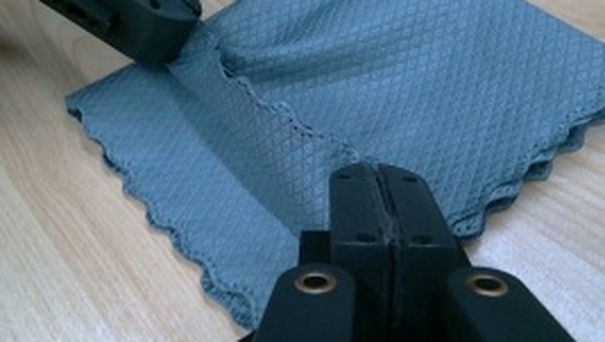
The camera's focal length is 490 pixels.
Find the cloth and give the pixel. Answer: [395, 44]
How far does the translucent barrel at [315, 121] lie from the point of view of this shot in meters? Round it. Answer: This photo doesn't show any translucent barrel.
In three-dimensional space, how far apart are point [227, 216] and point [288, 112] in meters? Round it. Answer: It comes to 0.03 m.
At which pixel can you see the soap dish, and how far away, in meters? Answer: I don't see the soap dish anywhere in the frame.
